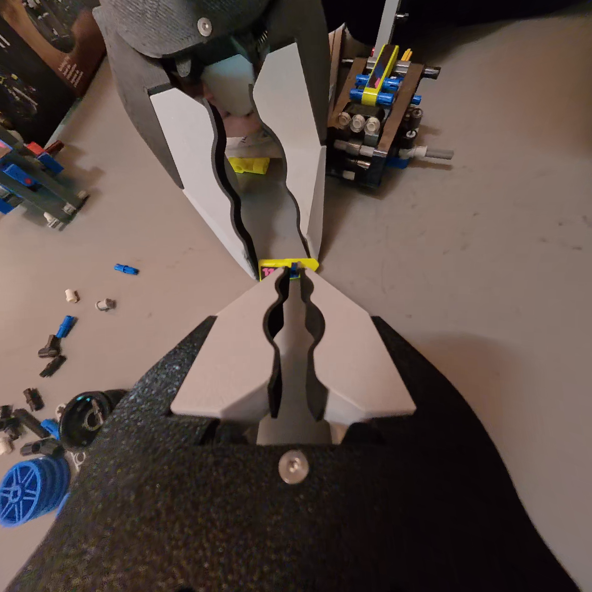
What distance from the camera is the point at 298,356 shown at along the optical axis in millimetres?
146

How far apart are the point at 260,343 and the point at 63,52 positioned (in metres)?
0.346

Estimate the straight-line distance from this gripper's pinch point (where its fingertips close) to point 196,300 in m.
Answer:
0.071

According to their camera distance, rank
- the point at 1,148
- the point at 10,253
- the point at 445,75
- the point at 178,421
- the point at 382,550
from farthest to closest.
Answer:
the point at 10,253
the point at 445,75
the point at 1,148
the point at 178,421
the point at 382,550

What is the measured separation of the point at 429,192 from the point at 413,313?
8.2cm

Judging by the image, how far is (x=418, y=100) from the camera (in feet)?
0.499

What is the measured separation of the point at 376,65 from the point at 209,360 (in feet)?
0.550

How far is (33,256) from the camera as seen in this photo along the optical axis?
0.203m

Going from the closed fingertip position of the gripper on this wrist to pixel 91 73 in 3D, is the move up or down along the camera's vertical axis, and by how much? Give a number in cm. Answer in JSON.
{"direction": "up", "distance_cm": 21.2}

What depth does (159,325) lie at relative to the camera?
6.57 inches

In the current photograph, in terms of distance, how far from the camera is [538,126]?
0.527 ft

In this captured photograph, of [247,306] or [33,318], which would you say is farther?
[33,318]

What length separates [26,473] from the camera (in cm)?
14.1

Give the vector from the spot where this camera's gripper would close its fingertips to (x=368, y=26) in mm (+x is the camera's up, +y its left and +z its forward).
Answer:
(186, -54, 32)

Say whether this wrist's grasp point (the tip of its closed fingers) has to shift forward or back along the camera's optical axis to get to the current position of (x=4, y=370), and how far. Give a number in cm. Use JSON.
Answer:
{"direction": "forward", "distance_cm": 2.4}

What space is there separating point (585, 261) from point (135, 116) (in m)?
0.241

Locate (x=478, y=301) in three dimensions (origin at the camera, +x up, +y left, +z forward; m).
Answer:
(-0.003, -0.101, 0.138)

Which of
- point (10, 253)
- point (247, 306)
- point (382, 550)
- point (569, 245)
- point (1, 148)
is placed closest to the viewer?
point (382, 550)

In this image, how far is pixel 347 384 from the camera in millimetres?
71

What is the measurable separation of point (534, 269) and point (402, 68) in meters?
0.133

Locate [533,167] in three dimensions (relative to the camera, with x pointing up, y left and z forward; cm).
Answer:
(7.9, -14.7, 15.4)

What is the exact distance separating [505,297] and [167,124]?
0.194 m

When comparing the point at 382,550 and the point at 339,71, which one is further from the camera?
the point at 339,71

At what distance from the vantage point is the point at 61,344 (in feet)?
0.574

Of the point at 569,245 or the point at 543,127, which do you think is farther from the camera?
the point at 543,127

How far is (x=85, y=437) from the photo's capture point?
140 mm

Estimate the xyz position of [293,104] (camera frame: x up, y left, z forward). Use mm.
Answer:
(88, 1, 114)
